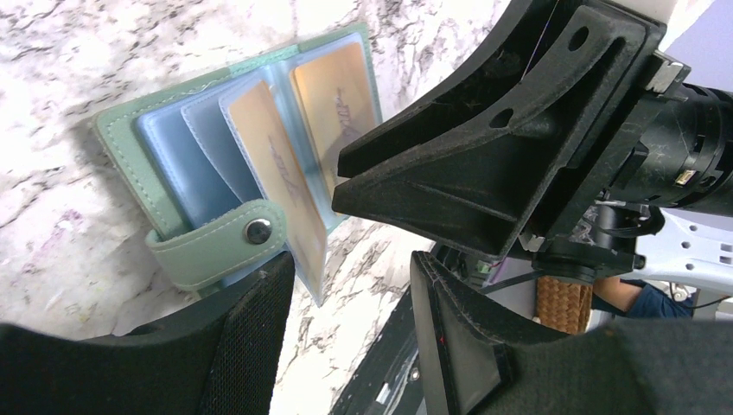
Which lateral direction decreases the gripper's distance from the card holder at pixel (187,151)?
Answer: Left.
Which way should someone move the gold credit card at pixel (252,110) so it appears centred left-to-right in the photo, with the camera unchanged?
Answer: Right.
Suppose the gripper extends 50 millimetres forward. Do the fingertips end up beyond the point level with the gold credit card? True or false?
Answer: True.
